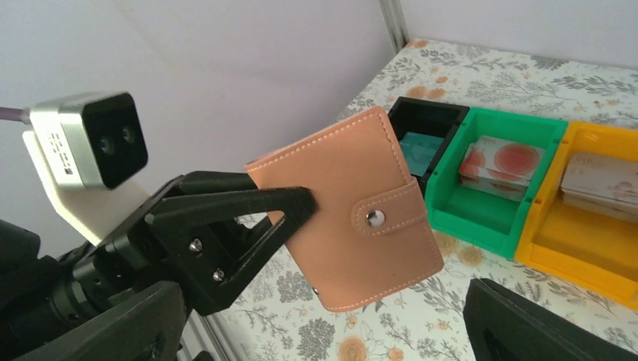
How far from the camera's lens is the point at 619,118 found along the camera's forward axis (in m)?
0.45

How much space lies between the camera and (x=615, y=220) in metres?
0.38

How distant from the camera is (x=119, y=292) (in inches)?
5.81

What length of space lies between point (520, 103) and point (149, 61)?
23.27 inches

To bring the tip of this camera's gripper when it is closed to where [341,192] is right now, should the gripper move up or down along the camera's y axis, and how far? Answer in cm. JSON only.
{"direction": "up", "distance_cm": 2.9}

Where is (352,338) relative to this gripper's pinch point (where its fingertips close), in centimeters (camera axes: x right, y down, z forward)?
(4.2, 17.7, 34.4)

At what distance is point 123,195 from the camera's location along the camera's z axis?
183 millimetres

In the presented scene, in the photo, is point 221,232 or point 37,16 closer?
point 221,232

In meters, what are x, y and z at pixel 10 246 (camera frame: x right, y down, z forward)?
(-0.164, 0.033, 0.170)

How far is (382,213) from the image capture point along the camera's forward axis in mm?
168

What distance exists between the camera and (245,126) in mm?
626

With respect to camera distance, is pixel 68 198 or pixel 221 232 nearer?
pixel 68 198

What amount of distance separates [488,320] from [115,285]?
150mm

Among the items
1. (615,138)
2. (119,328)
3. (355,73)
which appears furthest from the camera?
(355,73)

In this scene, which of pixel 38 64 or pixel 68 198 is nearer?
pixel 68 198

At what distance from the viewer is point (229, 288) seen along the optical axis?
0.574 feet

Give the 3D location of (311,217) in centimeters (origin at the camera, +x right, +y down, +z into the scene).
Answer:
(-0.5, 1.9, 17.6)

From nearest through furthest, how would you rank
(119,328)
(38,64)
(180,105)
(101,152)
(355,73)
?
1. (119,328)
2. (101,152)
3. (38,64)
4. (180,105)
5. (355,73)

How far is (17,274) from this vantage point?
169 mm

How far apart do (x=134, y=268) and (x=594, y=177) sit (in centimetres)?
47.7

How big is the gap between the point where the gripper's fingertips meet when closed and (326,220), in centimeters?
8.2

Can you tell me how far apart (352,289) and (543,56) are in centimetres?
60.3

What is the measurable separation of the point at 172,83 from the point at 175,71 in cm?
2.1

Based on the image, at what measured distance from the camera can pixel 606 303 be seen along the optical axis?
346 millimetres

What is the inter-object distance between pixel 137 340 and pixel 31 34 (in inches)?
19.39

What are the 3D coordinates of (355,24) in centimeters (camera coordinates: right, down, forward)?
(7.5, -33.9, 68.7)

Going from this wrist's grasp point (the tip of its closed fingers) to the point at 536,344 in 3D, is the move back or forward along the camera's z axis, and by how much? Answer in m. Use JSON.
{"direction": "back", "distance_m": 0.030}
